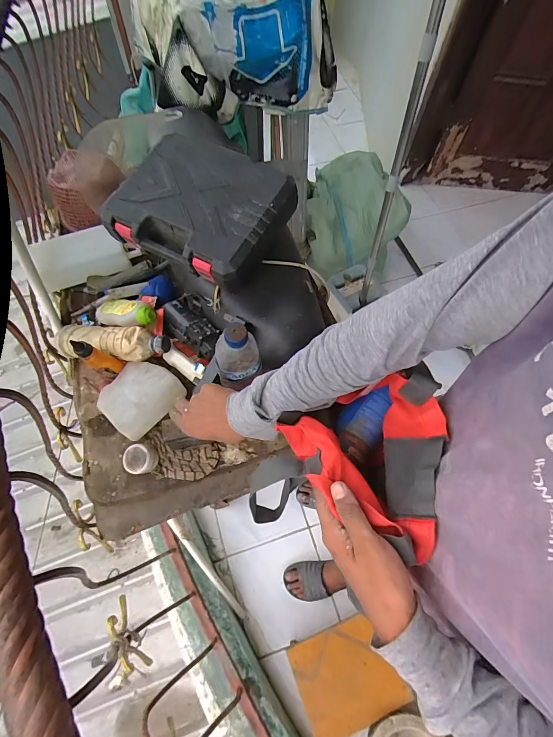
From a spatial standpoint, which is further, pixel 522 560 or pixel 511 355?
pixel 511 355

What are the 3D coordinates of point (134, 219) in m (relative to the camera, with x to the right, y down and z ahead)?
(-0.252, -0.266, 0.626)

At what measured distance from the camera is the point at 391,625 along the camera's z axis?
28.7 centimetres

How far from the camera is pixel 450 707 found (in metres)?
0.256

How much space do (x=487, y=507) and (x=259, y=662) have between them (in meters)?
1.112

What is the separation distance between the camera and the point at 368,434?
46.3 cm

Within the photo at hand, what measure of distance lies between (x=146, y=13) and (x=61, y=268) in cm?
68.2

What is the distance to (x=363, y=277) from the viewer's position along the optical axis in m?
1.263

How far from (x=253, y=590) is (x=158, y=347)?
972 millimetres

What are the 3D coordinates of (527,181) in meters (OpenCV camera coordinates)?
(1.368, -1.019, 1.920)

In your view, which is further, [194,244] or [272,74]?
[272,74]

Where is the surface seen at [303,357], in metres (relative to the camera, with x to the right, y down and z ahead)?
(0.032, -0.013, 0.418)

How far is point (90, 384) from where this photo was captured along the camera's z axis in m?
0.678

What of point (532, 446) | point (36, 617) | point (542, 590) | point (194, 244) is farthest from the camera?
point (194, 244)

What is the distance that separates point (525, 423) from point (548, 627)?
0.402 feet

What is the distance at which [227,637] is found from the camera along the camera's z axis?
1.006 metres

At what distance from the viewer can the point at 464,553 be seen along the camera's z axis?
28.7 centimetres

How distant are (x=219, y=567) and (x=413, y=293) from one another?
117.2 cm

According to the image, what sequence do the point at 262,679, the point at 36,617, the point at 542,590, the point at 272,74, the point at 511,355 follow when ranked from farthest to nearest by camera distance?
the point at 262,679 → the point at 272,74 → the point at 36,617 → the point at 511,355 → the point at 542,590

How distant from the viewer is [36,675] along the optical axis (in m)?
0.332

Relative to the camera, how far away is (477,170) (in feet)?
6.113

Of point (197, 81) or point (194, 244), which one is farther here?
point (197, 81)

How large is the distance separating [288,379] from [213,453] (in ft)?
0.867
